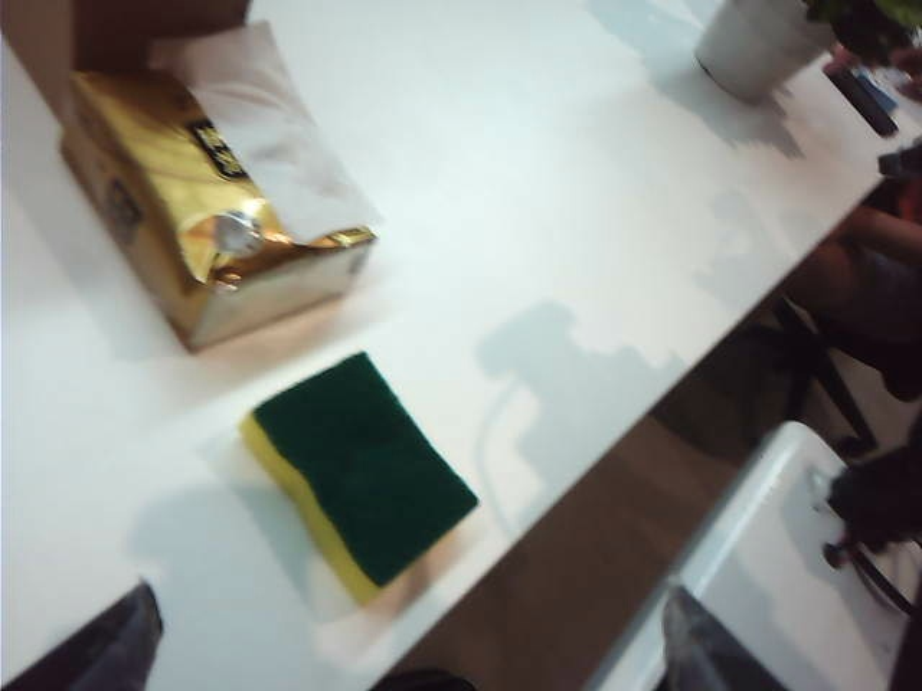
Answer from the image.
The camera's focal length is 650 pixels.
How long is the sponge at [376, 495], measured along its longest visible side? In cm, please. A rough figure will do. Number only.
10
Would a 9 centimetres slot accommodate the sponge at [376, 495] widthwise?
Yes.
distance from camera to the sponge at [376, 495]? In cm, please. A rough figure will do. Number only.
31
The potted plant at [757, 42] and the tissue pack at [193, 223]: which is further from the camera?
potted plant
